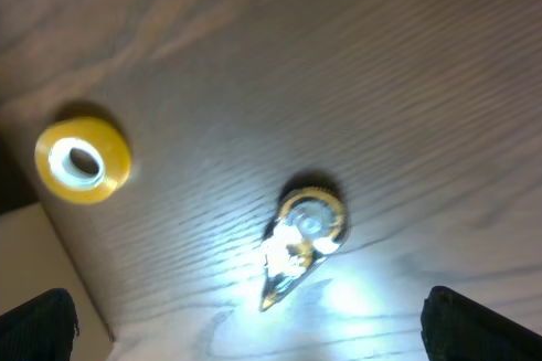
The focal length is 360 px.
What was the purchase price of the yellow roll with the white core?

The photo does not reveal its price.

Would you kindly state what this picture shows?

The picture shows a yellow roll of tape and a shiny, teardrop-shaped item on a wood-grained surface, with black gripper tips at the bottom corners.

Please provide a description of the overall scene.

A dark, wood-grained surface holds a yellow roll of tape with a white core on the left and a shiny, teardrop-shaped item with a golden ring near the centre. A bright reflection falls on the lower part of the surface, and a flat beige object is partly visible at the lower left. Two black gripper tips appear at the bottom corners.

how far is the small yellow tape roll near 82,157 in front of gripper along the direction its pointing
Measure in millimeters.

around 156 mm

